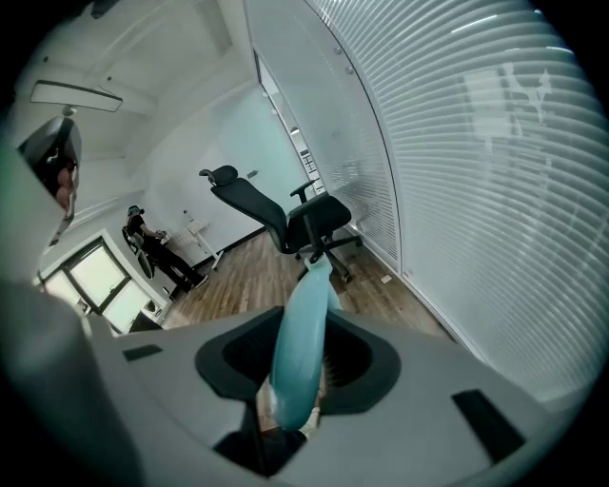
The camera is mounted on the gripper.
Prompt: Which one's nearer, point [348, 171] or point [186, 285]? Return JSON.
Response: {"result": "point [348, 171]"}

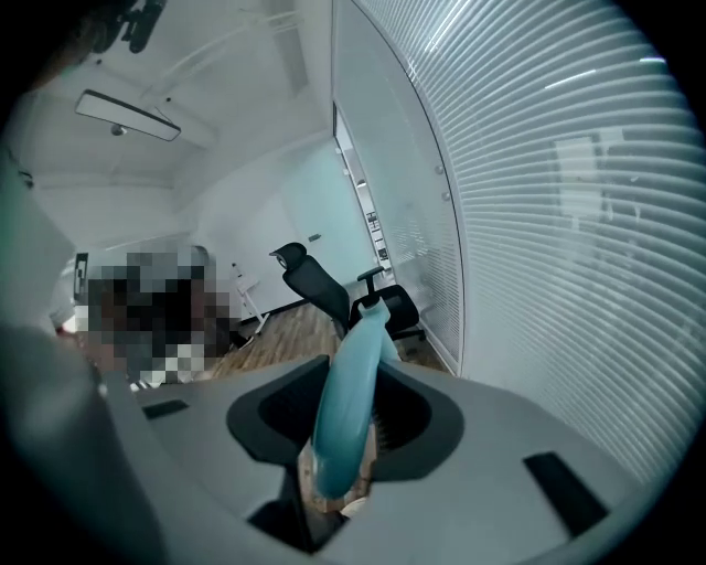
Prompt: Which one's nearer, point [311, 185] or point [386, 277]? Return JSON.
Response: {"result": "point [311, 185]"}

